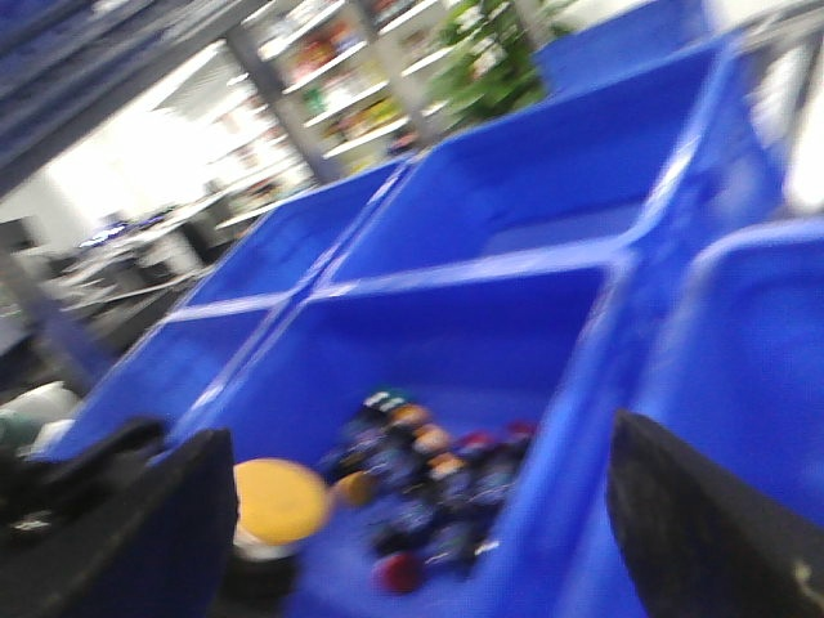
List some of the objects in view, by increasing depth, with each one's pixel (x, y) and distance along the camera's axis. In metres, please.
- blue plastic bin: [735, 374], 0.367 m
- small dark bottle: [453, 546], 0.506 m
- red bottle cap: [402, 573], 0.531 m
- blue plastic bin: [534, 339], 0.549 m
- small dark bottle: [412, 523], 0.555 m
- blue plastic bin: [662, 162], 0.734 m
- blue plastic bin: [168, 372], 1.036 m
- blue plastic bin: [290, 246], 1.245 m

